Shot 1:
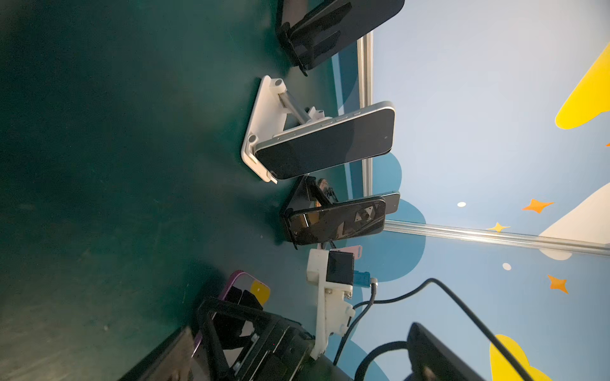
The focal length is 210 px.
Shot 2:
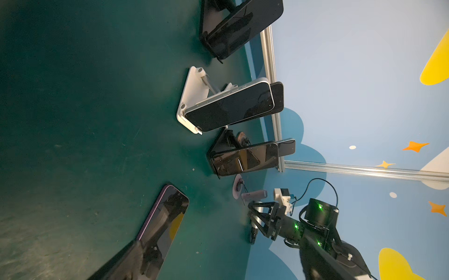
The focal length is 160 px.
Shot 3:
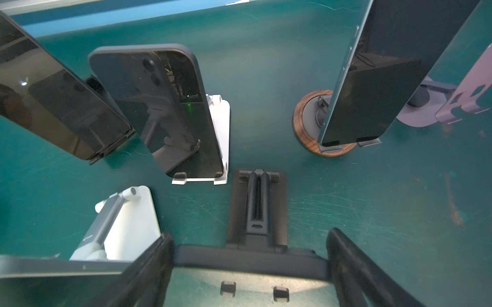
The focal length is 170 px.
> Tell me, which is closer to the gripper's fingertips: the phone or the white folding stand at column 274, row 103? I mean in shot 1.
The phone
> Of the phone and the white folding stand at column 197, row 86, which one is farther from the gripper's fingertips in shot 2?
The white folding stand
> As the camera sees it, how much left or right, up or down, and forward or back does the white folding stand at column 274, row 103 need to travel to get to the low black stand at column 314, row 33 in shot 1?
Right 5.1 centimetres, up 8.7 centimetres and forward 0.6 centimetres
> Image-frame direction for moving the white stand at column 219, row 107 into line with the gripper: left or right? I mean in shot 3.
Right
